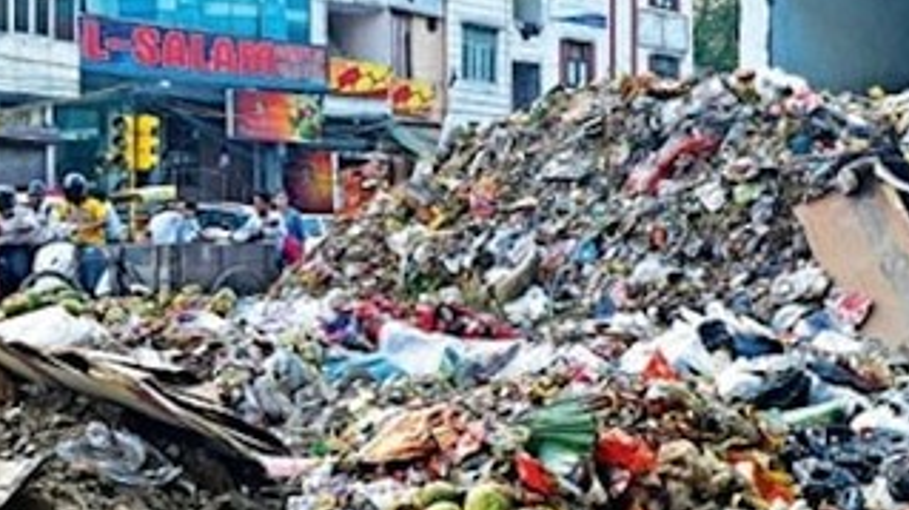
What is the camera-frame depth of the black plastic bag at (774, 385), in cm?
661.7
